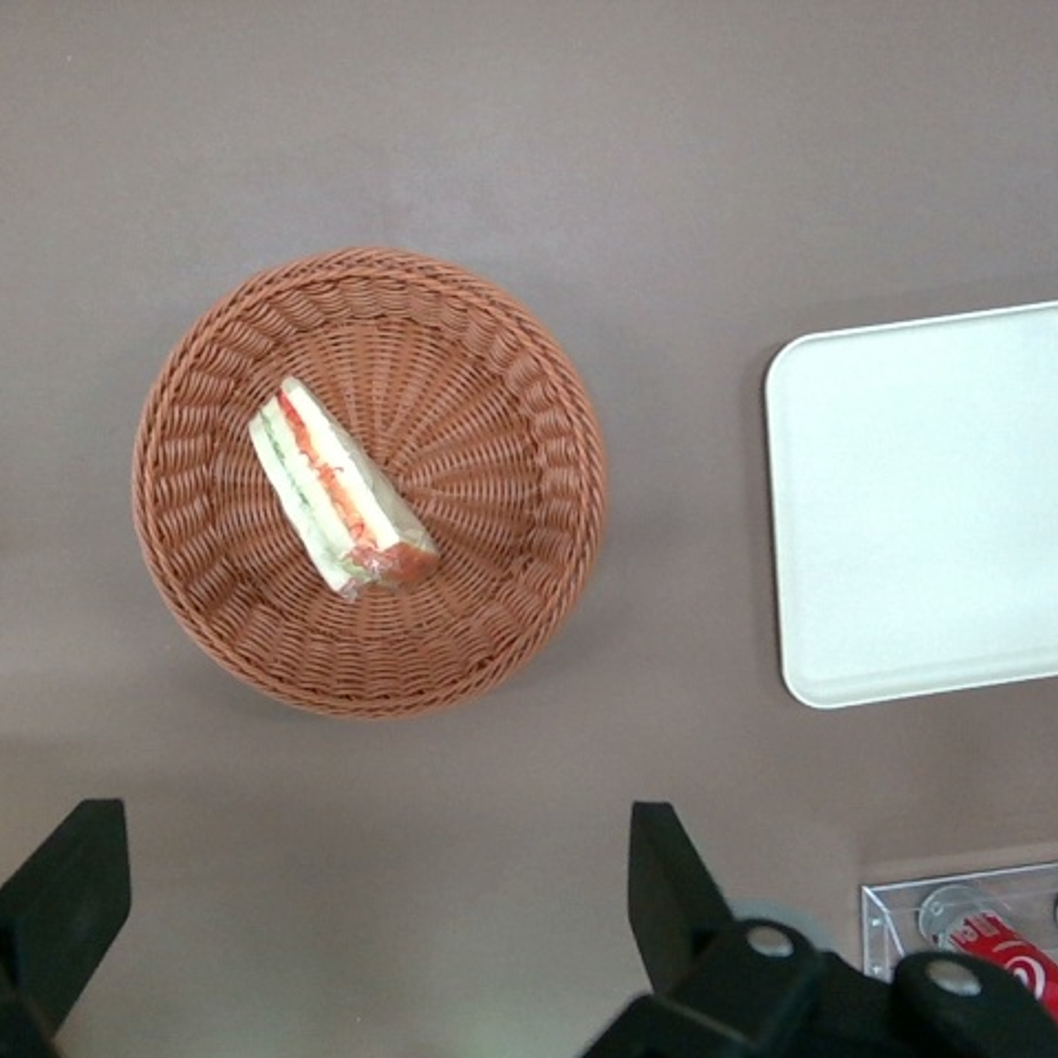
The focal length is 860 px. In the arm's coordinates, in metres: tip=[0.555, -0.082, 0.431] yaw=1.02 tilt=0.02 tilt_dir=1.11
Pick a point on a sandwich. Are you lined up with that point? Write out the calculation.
Sandwich: at (336, 494)
Where the gripper would land: (413, 538)
Error right in the picture ≈ -0.043 m
Error up in the picture ≈ 0.025 m
Picture right, in the arm's axes = (cos(yaw), sin(yaw)) = (cos(1.02), sin(1.02)) = (0.523, 0.852)
Picture up, in the arm's axes = (-sin(yaw), cos(yaw)) = (-0.852, 0.523)
Move = error right × picture right + error up × picture up = -0.043 × (0.523, 0.852) + 0.025 × (-0.852, 0.523) = (-0.044, -0.024) m
Goal = tip + move = (0.555, -0.082) + (-0.044, -0.024) = (0.511, -0.106) m
Distance to move = √((-0.044)² + (-0.024)²) = 0.050 m
Lined up (within 0.02 m)? 0.050 ≥ 0.02, so no
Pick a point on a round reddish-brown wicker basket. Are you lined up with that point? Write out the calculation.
Round reddish-brown wicker basket: at (508, 378)
Where the gripper would land: (413, 538)
Error right in the picture ≈ 0.061 m
Error up in the picture ≈ 0.092 m
Picture right, in the arm's axes = (cos(yaw), sin(yaw)) = (cos(1.02), sin(1.02)) = (0.523, 0.852)
Picture up, in the arm's axes = (-sin(yaw), cos(yaw)) = (-0.852, 0.523)
Move = error right × picture right + error up × picture up = 0.061 × (0.523, 0.852) + 0.092 × (-0.852, 0.523) = (-0.046, 0.100) m
Goal = tip + move = (0.555, -0.082) + (-0.046, 0.100) = (0.509, 0.018) m
Distance to move = √((-0.046)² + 0.100²) = 0.110 m
Lined up (within 0.02 m)? 0.110 ≥ 0.02, so no
